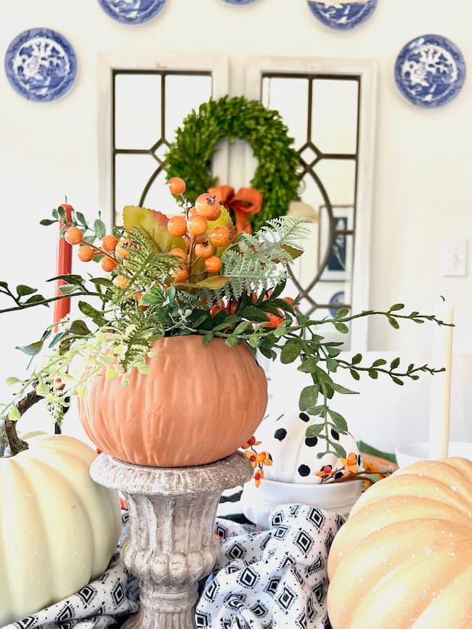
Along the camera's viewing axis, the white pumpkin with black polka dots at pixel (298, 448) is 150 cm out.
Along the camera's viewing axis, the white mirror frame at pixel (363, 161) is 338 cm out.
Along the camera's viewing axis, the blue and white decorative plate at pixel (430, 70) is 338 cm out.
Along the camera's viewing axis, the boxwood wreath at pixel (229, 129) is 330 cm out.
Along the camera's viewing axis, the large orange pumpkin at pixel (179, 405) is 131 cm out.
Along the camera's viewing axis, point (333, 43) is 337 cm out.
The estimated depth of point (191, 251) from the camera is 132 cm.
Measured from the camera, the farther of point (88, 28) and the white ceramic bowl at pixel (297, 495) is point (88, 28).
